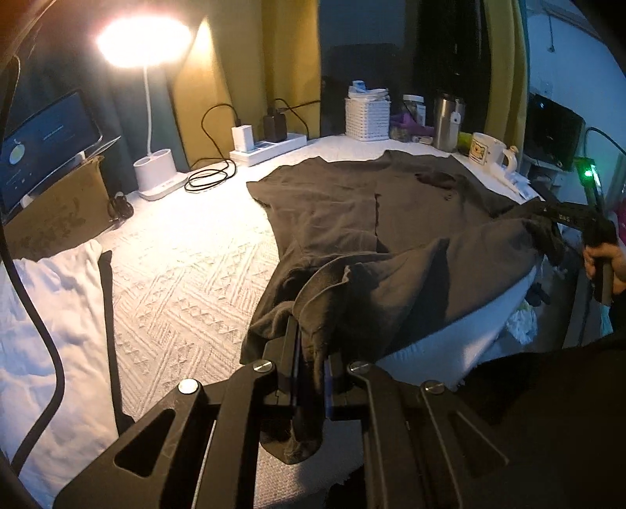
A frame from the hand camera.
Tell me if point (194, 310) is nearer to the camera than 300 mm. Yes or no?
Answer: Yes
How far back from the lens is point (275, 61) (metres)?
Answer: 0.408 m
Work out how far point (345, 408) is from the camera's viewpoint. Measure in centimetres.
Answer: 6.6 cm
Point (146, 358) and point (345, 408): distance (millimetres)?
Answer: 191 mm
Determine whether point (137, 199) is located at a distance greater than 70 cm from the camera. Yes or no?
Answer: No
